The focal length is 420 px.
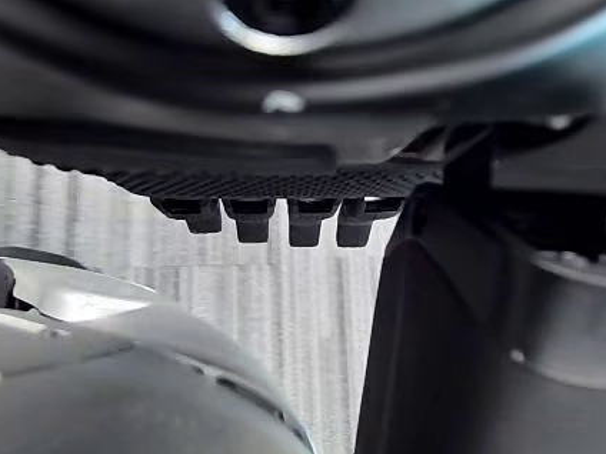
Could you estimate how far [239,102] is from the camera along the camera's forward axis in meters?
0.049

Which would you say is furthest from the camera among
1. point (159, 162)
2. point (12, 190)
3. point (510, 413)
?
point (12, 190)

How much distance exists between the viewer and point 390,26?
1.72 inches

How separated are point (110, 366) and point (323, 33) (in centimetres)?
8.7

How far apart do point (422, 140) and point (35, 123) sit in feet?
0.171

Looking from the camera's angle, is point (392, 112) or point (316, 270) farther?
point (316, 270)

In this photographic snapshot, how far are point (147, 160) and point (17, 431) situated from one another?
4.9cm

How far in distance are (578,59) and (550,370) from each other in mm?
31

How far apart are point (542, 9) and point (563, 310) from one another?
28 mm

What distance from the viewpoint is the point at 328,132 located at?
5.2cm

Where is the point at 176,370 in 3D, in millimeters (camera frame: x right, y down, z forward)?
(-36, 41, 117)

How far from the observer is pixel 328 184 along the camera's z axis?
0.289ft

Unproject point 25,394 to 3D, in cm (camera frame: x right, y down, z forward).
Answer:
(-5.2, 3.1, 7.6)

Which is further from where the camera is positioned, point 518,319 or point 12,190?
point 12,190

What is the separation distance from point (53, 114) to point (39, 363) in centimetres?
6.4

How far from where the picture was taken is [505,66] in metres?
0.045

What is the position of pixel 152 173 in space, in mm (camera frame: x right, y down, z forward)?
(-26, -9, 73)

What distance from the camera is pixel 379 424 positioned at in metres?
0.053

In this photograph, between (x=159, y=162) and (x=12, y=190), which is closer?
(x=159, y=162)

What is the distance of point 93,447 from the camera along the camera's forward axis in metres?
0.067

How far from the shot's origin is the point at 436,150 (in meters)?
0.066

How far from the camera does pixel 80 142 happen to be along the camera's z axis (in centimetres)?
5.5

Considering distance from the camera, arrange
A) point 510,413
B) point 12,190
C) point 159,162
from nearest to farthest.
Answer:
1. point 510,413
2. point 159,162
3. point 12,190
